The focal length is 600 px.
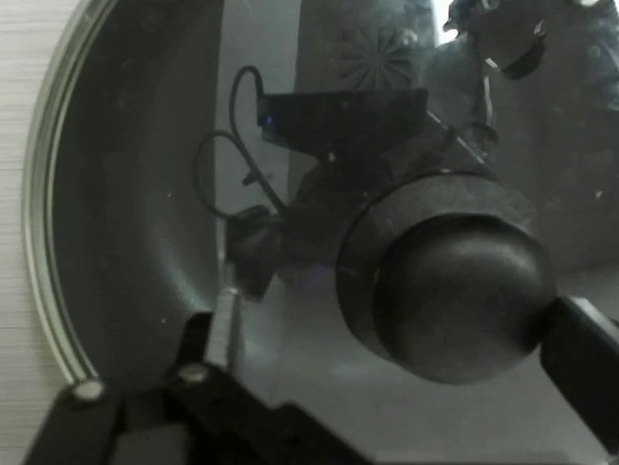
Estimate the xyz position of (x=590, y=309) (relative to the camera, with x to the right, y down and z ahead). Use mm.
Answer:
(68, 19, 148)

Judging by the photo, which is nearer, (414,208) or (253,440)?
(253,440)

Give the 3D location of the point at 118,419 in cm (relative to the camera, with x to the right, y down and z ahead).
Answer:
(-3.4, 3.3, 10.3)

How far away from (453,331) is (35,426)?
27.4cm

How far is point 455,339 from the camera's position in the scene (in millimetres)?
156

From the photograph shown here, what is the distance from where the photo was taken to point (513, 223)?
161 mm

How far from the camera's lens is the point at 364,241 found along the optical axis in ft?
0.54

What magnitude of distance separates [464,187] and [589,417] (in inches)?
2.53

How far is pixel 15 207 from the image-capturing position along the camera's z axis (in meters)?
0.29

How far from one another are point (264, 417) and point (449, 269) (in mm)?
72

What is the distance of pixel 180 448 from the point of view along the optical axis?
11.4cm

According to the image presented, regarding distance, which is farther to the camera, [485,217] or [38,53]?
[38,53]

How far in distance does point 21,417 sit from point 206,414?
0.28m

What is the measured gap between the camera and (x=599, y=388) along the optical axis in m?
0.14

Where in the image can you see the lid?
(138, 170)

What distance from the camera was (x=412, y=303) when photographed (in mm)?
154

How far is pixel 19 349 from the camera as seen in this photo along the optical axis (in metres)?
0.32
